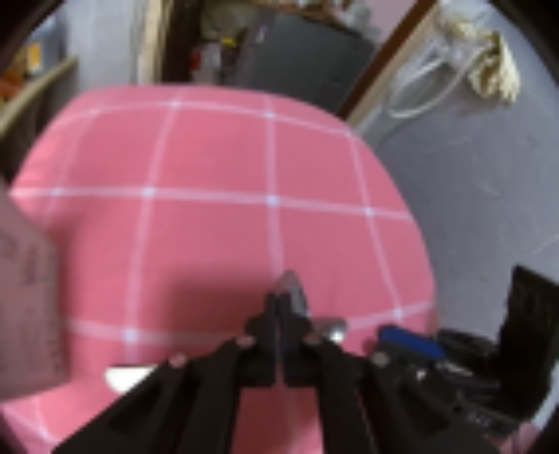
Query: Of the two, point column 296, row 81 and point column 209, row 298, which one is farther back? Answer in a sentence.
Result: It would be point column 296, row 81.
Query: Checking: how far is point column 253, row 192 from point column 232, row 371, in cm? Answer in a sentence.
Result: They're about 13.9 centimeters apart.
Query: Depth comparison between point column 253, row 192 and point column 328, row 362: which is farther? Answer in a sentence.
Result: Point column 253, row 192 lies farther out.
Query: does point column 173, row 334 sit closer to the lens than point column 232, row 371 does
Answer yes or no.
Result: no
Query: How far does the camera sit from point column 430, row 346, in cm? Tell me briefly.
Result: Maybe 13.1 centimeters.
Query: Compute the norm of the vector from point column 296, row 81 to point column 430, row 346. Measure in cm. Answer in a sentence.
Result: My estimate is 107.1 centimeters.
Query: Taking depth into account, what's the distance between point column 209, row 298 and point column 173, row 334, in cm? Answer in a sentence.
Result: It's about 3.4 centimeters.
